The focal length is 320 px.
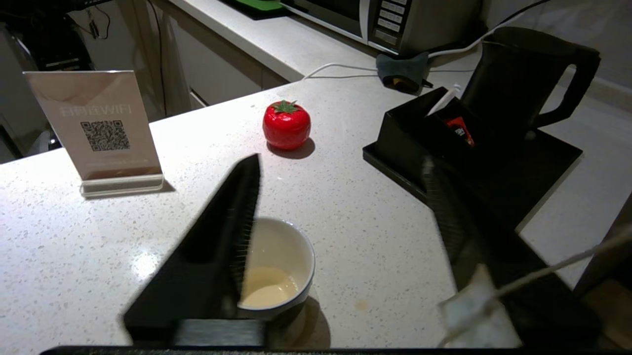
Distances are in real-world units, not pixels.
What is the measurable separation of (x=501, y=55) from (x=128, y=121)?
531 millimetres

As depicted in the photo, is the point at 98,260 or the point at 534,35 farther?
the point at 534,35

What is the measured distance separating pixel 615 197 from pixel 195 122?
0.713m

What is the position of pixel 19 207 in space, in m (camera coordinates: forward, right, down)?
(0.392, -0.364, 0.036)

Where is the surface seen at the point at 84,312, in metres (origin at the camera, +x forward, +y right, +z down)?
(0.316, -0.230, 0.134)

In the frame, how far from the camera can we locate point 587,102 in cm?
78.9

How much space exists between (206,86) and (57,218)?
3.293 ft

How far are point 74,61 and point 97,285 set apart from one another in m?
1.164

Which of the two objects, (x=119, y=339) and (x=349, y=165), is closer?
(x=119, y=339)

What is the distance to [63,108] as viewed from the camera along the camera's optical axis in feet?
1.171

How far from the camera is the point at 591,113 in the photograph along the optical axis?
0.745m

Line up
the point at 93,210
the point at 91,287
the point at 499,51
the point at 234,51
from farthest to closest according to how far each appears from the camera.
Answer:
the point at 234,51
the point at 499,51
the point at 93,210
the point at 91,287

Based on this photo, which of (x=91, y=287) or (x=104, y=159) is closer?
(x=91, y=287)

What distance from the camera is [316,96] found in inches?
26.45

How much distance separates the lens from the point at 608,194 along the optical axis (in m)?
0.530

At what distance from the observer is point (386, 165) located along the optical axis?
49.9 cm

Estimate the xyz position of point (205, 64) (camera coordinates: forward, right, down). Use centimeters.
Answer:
(122.2, -42.4, -43.1)

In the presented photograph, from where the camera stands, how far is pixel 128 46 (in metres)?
1.602

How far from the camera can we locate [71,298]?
0.324 meters

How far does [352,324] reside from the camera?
33.5cm

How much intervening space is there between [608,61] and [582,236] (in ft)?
2.012

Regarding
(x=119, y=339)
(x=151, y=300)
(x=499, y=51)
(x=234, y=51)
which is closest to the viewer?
(x=151, y=300)

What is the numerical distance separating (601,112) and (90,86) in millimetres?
1002
